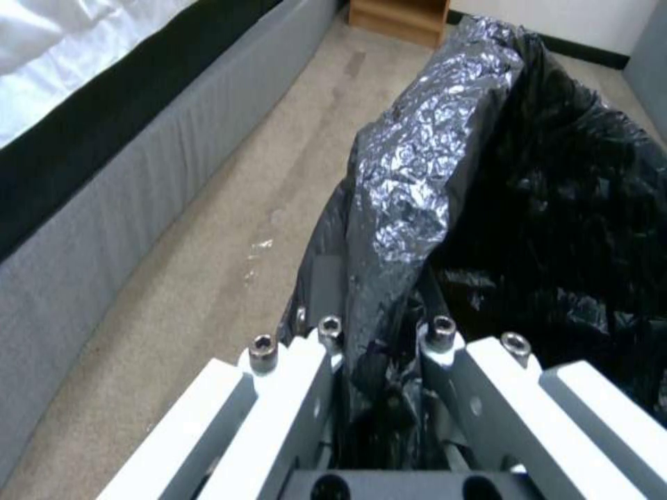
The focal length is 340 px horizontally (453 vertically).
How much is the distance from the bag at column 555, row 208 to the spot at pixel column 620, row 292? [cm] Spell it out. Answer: Five centimetres.
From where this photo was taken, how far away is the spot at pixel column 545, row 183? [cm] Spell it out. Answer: Eighteen centimetres.
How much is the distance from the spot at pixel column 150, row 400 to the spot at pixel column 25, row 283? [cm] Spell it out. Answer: Nineteen centimetres.
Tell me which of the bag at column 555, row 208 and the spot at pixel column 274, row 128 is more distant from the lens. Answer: The spot at pixel column 274, row 128.
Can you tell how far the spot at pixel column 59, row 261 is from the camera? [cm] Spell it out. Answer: Forty-three centimetres.
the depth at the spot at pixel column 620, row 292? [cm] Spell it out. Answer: Nineteen centimetres.
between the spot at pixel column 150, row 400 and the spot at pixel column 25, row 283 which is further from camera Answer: The spot at pixel column 150, row 400.
